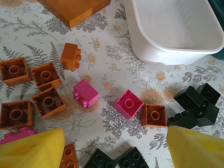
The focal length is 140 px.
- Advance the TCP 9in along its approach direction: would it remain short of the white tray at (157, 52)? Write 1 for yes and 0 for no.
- 0
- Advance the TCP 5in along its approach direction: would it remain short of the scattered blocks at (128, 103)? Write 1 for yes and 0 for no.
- 0
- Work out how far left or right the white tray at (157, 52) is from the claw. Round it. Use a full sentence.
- The lateral offset of the white tray at (157, 52) from the gripper fingertips is 6cm to the right.
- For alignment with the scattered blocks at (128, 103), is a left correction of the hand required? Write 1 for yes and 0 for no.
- 0
